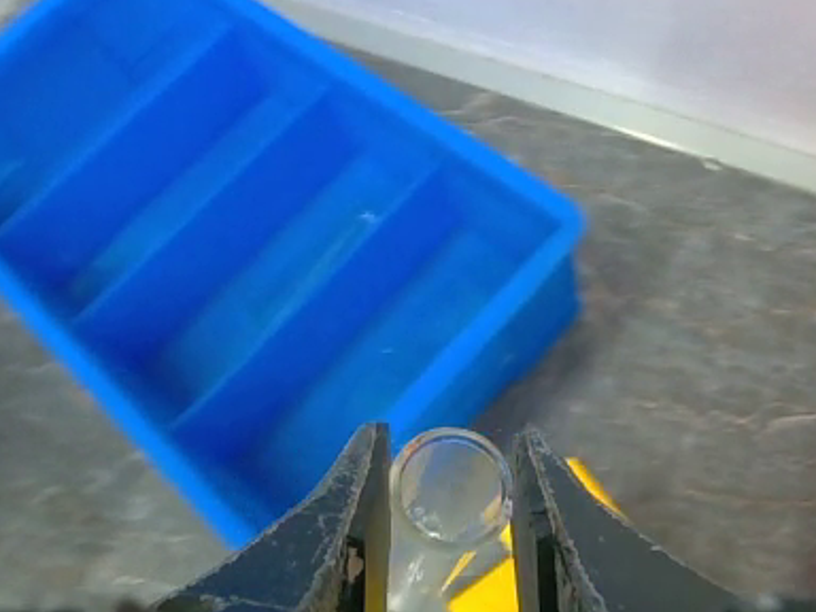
Determine the axial distance between the fingertips and the blue compartment bin at pixel [270, 260].
255 mm ahead.

does the gripper need to shift left to line up with the blue compartment bin at pixel [270, 260]
Yes or no?
Yes.

